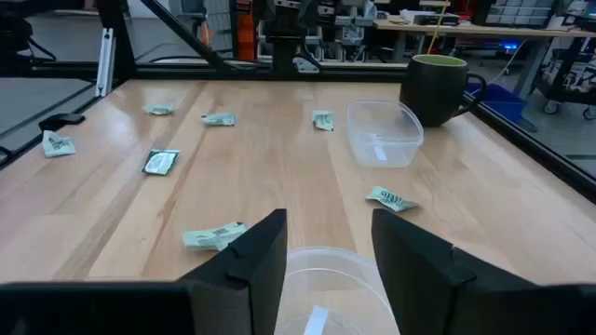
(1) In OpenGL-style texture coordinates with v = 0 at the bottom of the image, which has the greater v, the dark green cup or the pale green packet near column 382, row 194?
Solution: the dark green cup
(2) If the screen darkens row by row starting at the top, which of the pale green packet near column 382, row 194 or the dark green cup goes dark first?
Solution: the dark green cup
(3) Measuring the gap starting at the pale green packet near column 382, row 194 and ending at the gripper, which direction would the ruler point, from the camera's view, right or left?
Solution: left
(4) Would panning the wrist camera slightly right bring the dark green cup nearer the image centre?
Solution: yes
